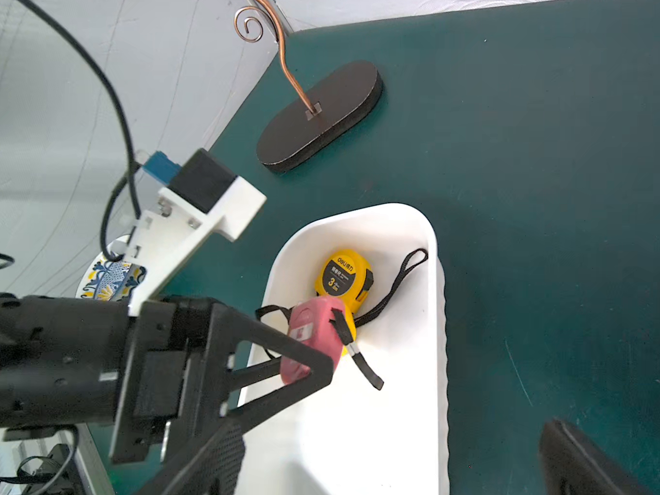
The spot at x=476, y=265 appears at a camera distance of 28.5 cm.
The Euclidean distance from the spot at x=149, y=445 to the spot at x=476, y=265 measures 25.9 cm.
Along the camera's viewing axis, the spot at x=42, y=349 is 16.5 cm out.
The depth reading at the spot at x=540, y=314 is 23.7 cm.
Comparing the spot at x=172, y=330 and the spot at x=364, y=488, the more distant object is the spot at x=364, y=488.
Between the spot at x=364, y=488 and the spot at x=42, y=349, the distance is 22.2 cm.
